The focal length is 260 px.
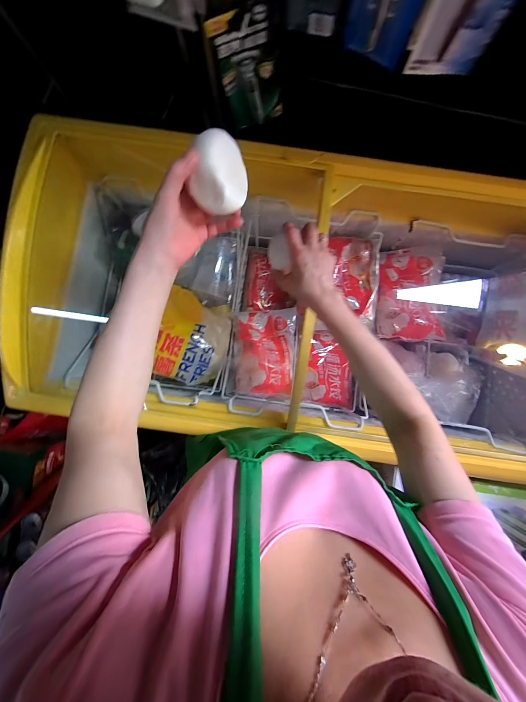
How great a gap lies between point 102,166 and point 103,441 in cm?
63.7

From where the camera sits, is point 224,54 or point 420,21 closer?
point 420,21

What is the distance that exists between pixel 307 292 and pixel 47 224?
1.804 feet

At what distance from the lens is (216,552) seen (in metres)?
0.185

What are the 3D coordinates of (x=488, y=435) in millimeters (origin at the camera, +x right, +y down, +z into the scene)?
(492, 185, 567)

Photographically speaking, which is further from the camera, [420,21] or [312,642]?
[420,21]

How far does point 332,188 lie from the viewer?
1.679 feet

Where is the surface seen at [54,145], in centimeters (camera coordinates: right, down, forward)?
(-41.6, -41.1, 51.9)

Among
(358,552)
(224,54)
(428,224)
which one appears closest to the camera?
(358,552)

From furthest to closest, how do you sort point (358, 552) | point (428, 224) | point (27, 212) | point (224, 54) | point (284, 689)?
point (428, 224) > point (27, 212) > point (224, 54) > point (358, 552) > point (284, 689)

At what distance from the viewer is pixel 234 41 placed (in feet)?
1.382

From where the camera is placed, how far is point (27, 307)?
0.521 metres

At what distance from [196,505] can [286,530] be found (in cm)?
7.8

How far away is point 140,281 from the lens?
30.1cm

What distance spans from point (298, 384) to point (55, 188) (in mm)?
641

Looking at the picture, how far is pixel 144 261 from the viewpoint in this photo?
29.8 centimetres

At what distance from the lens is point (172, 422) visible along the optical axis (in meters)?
0.525

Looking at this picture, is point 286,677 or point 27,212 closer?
point 286,677

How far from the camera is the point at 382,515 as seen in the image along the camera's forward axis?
0.747 feet

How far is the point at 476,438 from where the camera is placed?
588mm

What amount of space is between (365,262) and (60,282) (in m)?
0.726

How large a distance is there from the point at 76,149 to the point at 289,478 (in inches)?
29.36

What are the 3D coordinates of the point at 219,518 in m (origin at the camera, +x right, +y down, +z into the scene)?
(-0.035, 0.133, 0.208)
